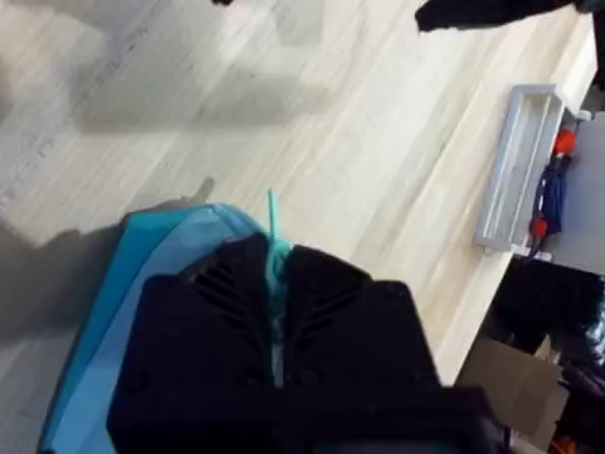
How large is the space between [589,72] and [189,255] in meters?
0.726

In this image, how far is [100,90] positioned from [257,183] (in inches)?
4.26

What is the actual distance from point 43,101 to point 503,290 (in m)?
3.380

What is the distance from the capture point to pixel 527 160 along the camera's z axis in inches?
20.71

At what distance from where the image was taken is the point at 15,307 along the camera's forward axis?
0.645 feet

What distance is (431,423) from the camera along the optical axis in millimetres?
100

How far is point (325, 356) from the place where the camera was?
121 mm

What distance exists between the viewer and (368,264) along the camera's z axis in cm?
39.1

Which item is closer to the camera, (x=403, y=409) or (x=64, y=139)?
(x=403, y=409)

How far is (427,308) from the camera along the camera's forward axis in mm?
490

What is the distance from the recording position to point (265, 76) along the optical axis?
26.8 centimetres

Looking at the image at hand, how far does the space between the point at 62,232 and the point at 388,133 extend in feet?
0.839

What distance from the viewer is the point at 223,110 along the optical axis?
0.830ft

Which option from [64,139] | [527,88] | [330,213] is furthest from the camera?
[527,88]

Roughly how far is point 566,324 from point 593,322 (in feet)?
0.457

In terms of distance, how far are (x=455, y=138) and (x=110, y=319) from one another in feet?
1.191

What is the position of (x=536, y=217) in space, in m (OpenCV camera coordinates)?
(0.255, -0.011, 0.521)

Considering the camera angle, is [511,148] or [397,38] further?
[511,148]

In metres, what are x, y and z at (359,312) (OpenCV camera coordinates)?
(0.017, 0.025, 0.139)

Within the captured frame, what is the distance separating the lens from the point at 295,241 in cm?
31.9

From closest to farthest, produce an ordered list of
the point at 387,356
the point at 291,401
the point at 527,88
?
the point at 291,401 < the point at 387,356 < the point at 527,88

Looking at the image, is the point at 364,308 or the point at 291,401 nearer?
the point at 291,401

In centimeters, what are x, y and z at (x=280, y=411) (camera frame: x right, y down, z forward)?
(-0.5, 3.9, 9.8)
